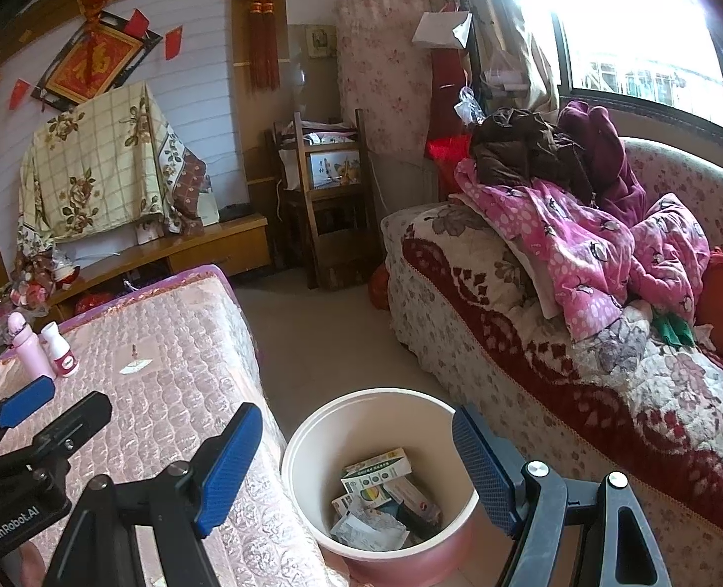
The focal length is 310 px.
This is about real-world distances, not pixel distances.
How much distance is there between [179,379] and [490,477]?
0.431 m

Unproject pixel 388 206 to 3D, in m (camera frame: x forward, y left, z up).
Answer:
(1.609, -0.144, 0.476)

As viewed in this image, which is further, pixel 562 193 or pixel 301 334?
pixel 301 334

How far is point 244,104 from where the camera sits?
1.454 m

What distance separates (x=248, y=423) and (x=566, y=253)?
555 millimetres

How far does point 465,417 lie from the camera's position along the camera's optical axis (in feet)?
0.321

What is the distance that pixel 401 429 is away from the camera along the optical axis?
1.541 ft

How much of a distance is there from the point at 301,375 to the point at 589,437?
35.68 inches

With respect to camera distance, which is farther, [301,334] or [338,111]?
[338,111]

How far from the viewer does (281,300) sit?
1539 mm

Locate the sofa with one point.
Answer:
(573, 361)

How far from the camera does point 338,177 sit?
4.818 feet

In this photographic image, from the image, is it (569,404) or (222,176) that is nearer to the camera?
(569,404)

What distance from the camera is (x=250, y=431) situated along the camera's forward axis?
0.313ft

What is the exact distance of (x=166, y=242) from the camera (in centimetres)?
136.9

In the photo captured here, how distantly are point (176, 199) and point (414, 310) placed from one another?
130.3 centimetres

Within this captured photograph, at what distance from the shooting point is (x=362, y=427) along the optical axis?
1.542 ft

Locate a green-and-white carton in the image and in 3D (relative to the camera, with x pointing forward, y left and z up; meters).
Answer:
[376,470], at (0.449, -0.026, -0.295)

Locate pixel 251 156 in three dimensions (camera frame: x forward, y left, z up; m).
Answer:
(1.610, 0.641, 0.828)
